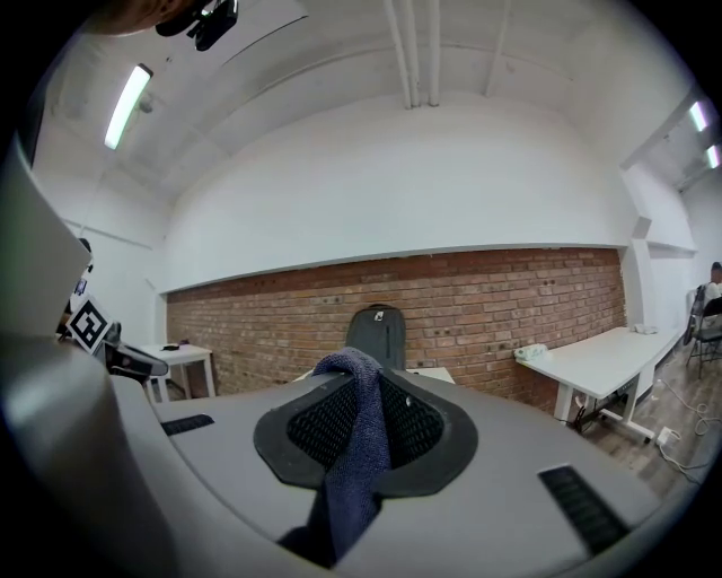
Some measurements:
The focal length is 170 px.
In camera coordinates, pixel (x=359, y=292) has a depth of 106 centimeters.
Pixel (x=380, y=193) has a depth from the camera of 95 centimeters.
The distance from the camera to pixel (x=519, y=230) comes out to 76 centimeters.
